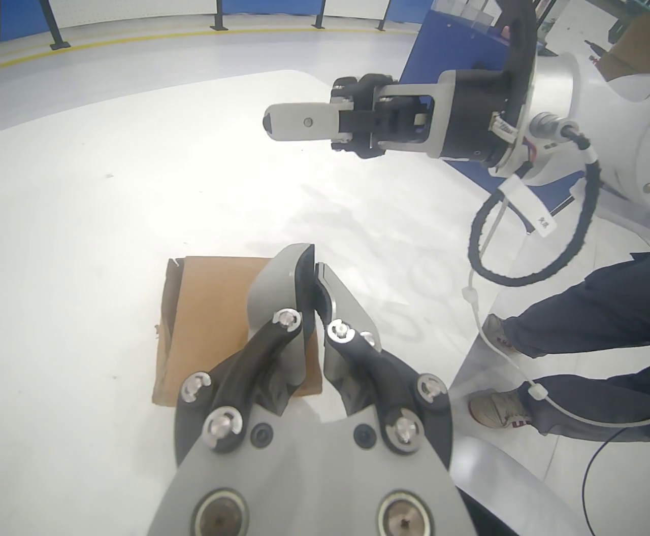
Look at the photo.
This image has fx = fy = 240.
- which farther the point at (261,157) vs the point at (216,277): The point at (261,157)
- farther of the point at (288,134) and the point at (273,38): The point at (273,38)
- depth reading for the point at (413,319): 10.0 inches
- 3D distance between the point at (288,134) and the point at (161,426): 8.5 inches
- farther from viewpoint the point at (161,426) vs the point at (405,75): The point at (405,75)
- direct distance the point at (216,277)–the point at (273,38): 138.7 inches
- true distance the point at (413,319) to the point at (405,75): 20.4 inches
